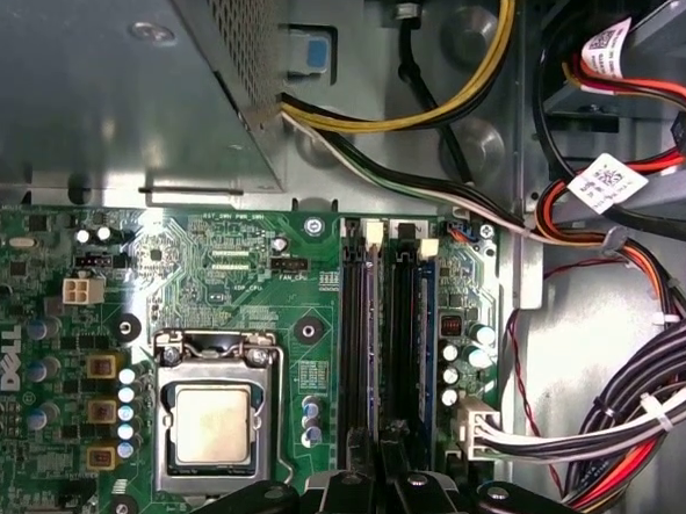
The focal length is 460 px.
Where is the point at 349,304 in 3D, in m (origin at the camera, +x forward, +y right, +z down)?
(0.177, 0.003, 0.018)

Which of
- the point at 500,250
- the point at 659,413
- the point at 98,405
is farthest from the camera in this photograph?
the point at 500,250

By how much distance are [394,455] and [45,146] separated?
5.05 inches

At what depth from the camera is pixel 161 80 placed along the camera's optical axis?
3.16 inches

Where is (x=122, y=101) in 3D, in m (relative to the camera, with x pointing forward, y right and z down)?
(0.091, -0.043, -0.031)

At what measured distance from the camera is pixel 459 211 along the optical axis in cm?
19.4

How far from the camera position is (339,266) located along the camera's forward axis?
18.9 cm

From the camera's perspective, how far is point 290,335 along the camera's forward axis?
0.190m

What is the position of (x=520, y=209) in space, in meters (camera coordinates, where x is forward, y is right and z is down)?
(0.201, 0.078, -0.021)

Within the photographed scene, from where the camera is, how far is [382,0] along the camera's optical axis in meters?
0.206

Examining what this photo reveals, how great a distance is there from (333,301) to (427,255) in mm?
46

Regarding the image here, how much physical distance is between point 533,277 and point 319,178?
10.3 centimetres

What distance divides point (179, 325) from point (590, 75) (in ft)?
0.572

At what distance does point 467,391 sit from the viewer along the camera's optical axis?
0.186 metres

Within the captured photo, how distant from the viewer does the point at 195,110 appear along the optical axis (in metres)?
0.096

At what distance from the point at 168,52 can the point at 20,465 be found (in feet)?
0.639

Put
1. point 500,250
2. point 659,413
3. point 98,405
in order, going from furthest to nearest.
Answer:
point 500,250 > point 98,405 > point 659,413

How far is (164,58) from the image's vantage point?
2.81 inches

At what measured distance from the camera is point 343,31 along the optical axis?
8.10 inches

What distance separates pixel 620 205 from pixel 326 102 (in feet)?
0.414

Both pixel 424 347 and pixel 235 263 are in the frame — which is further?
pixel 235 263

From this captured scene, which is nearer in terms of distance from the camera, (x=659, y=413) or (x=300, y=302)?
(x=659, y=413)
